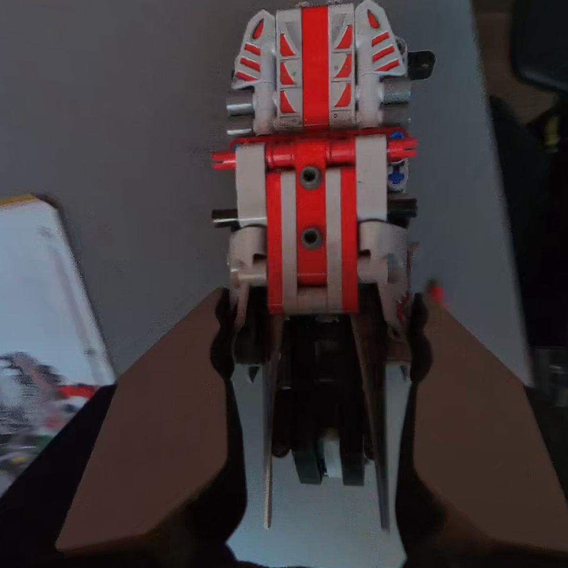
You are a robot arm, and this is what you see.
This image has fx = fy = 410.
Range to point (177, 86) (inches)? about 8 inches
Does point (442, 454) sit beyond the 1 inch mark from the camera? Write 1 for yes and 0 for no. 1
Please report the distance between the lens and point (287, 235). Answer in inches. about 4 inches
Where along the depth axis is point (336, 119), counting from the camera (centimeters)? about 13 centimeters
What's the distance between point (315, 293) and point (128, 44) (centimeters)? about 15 centimeters
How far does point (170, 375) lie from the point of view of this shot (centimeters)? about 9 centimeters
